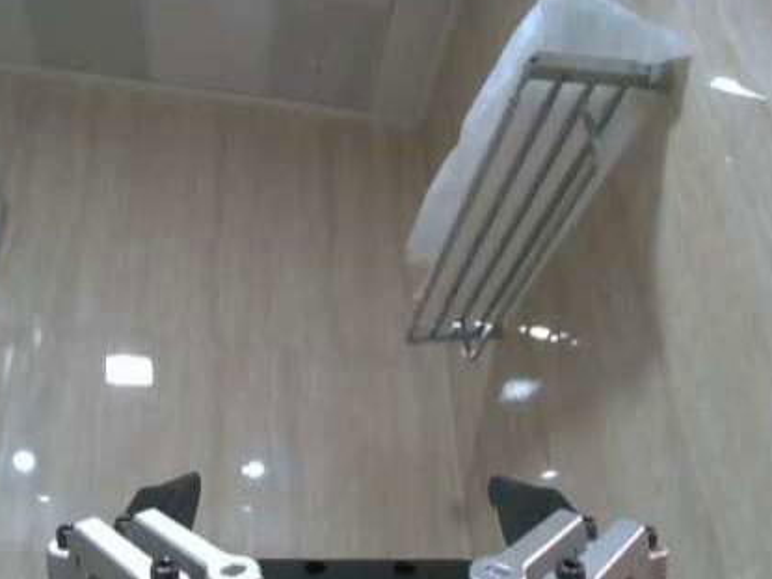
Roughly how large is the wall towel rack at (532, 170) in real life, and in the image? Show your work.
True span ≈ 56.5 cm
Edge pixels: (415, 343), (609, 58)
Apparent span = √((609 - 415)² + (343 - 58)²) = 345 px
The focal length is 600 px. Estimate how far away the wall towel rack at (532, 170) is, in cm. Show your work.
Distance from the camera = focal length × true span / apparent span = 600 × 56.5 / 345 = 98.3 cm
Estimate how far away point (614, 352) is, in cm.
88.1
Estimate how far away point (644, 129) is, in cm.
83.3
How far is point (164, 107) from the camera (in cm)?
164.9
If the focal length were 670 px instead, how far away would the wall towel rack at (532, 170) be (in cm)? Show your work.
Distance from the camera = focal length × true span / apparent span = 670 × 56.5 / 345 = 109.7 cm
